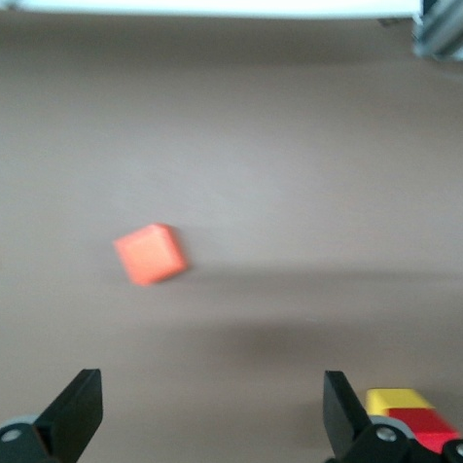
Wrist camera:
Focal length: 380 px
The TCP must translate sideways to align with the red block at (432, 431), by 191 millimetres right.
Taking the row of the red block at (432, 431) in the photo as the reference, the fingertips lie above it.
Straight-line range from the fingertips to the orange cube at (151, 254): 237 millimetres.
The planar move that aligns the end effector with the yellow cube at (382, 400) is 171 millimetres right and 140 millimetres down.
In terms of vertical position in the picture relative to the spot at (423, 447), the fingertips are further up.
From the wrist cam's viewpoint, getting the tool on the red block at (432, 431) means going down.
